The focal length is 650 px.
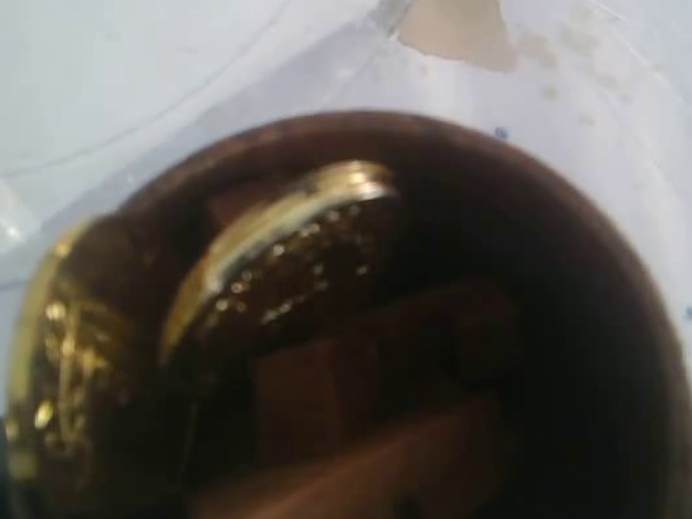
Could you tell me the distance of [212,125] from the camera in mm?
436

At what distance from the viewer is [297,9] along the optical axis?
15.37 inches

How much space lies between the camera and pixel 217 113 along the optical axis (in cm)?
42.8

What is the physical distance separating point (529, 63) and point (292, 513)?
0.523m

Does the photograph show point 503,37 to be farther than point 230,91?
Yes

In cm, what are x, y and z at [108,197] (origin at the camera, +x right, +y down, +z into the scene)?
(-15.2, -4.0, 41.8)

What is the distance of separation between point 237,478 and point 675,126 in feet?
1.817

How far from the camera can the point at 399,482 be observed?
73mm

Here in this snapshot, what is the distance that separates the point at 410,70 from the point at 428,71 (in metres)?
0.015

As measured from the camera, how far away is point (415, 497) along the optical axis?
70 mm

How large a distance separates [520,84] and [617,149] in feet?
0.306

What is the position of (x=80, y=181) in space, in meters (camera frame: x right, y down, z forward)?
(-0.154, -0.045, 0.377)

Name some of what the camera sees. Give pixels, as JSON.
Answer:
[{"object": "brown cup", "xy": [487, 330]}]

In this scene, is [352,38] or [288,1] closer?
[288,1]

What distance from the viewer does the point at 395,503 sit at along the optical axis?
0.069 meters

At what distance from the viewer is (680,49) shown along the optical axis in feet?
1.808

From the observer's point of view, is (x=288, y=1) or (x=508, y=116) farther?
(x=508, y=116)

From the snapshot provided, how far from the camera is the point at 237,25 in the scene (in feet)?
1.171
